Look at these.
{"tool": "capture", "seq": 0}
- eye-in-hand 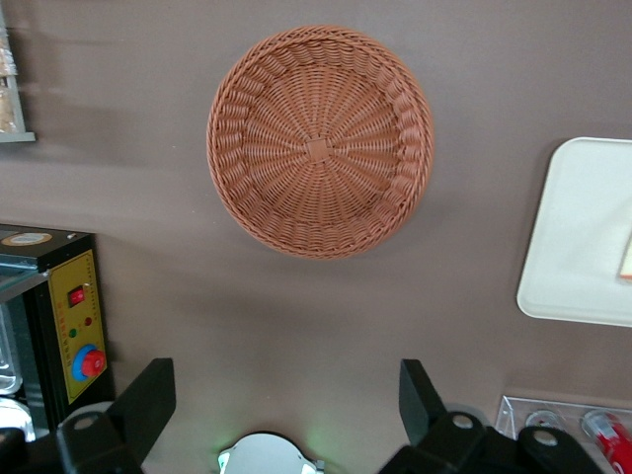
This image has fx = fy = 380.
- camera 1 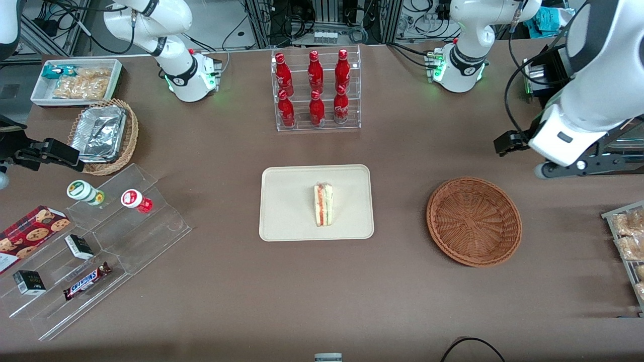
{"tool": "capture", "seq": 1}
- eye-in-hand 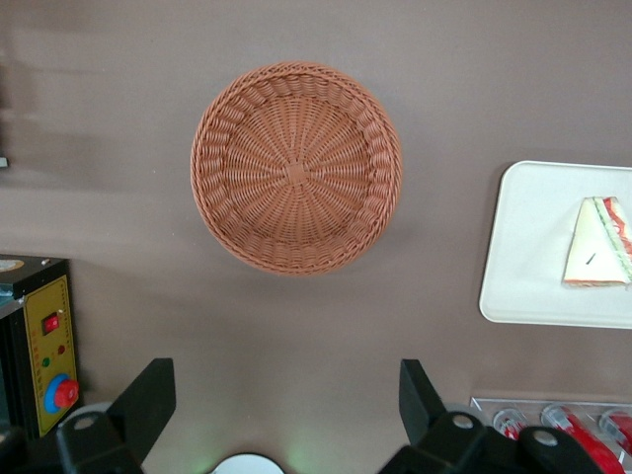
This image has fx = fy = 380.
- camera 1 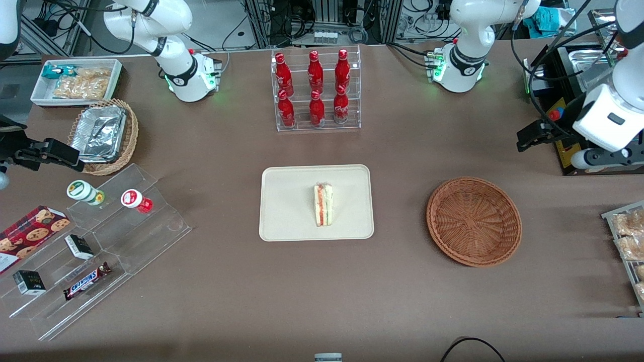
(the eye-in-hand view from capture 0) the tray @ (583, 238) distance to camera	0.540 m
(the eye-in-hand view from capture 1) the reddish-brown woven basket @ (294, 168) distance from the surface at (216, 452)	0.544 m
